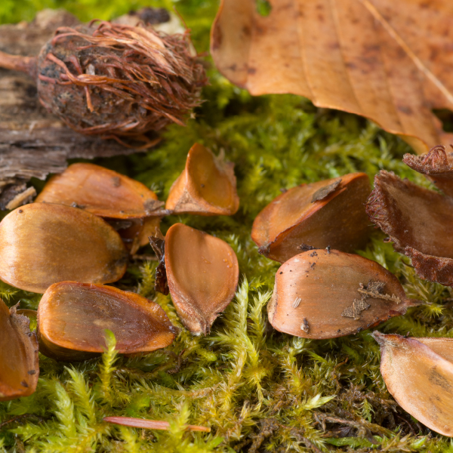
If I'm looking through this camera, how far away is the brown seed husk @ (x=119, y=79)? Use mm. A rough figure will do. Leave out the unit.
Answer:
79
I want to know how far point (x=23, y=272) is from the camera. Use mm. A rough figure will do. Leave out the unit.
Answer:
73
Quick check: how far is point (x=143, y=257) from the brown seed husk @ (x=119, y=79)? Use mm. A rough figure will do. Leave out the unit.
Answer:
22
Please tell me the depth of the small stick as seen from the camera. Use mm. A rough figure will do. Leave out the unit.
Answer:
67
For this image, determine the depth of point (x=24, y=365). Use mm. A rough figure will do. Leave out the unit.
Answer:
67
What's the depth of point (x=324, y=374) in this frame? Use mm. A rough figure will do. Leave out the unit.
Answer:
72
